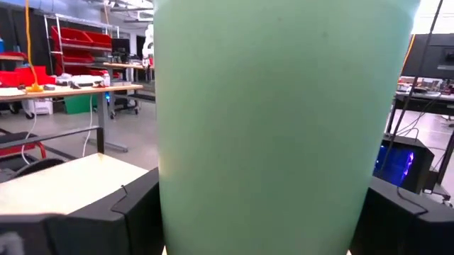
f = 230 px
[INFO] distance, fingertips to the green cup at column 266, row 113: 2.5 inches
